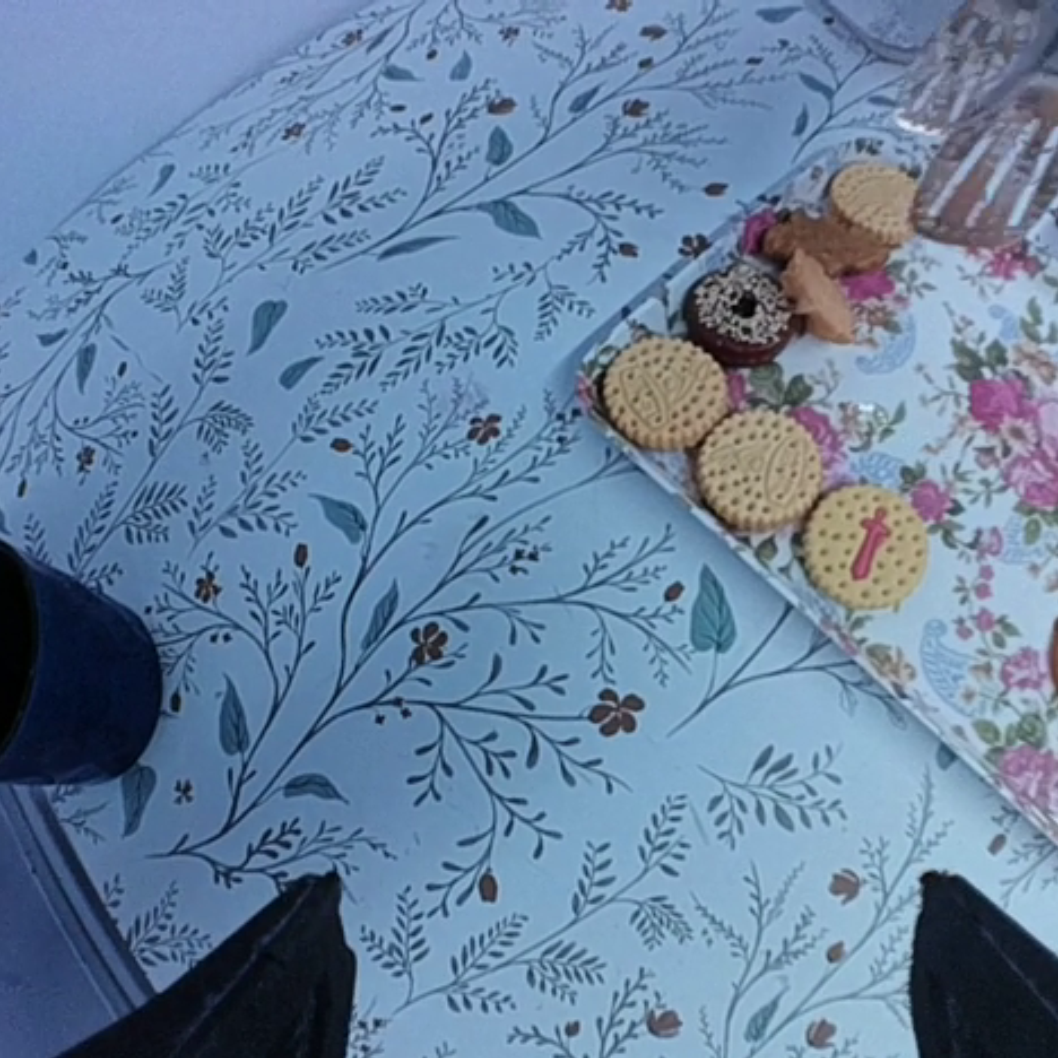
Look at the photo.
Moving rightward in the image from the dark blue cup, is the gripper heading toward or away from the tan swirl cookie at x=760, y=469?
Toward

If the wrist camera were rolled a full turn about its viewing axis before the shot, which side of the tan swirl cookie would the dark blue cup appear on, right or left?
Left

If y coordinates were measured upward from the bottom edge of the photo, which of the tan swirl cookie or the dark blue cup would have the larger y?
The tan swirl cookie

